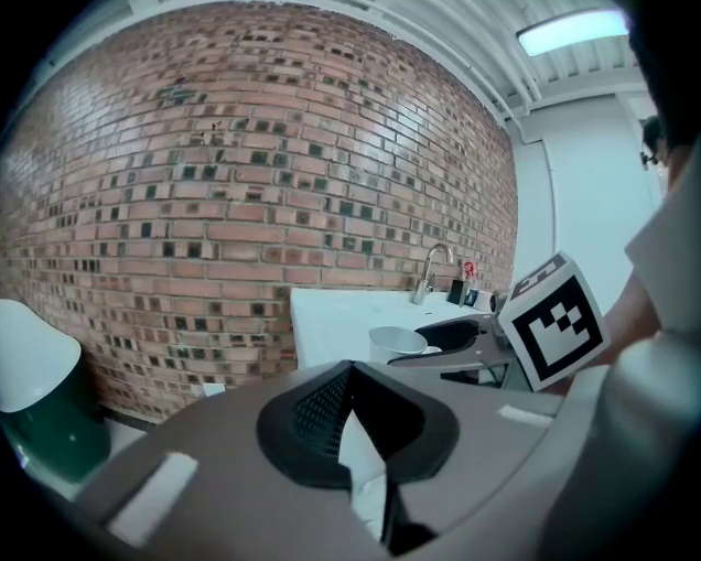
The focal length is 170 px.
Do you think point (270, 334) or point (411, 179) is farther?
point (411, 179)

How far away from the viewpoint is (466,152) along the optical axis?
29.02 inches

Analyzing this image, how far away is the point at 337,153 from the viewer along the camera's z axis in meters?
0.49

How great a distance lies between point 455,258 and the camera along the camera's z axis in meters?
0.81

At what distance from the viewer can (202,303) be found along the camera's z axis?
1.390ft

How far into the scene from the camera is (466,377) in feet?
0.36

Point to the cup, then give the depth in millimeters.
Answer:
(397, 342), 221 millimeters

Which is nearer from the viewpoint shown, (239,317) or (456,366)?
(456,366)

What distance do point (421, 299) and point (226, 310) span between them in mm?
726

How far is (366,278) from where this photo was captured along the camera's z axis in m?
0.63

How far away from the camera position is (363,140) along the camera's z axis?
51.5cm

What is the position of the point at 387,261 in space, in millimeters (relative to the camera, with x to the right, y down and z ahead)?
(147, -75, 649)

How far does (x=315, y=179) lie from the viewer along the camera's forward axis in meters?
0.49

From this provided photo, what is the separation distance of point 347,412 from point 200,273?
0.57 metres

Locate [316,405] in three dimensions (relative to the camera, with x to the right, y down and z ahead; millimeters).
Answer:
(-15, 57, 65)

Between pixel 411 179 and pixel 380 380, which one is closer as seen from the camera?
pixel 380 380

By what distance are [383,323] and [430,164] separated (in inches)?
29.63

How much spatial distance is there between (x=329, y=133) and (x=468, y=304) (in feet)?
3.30
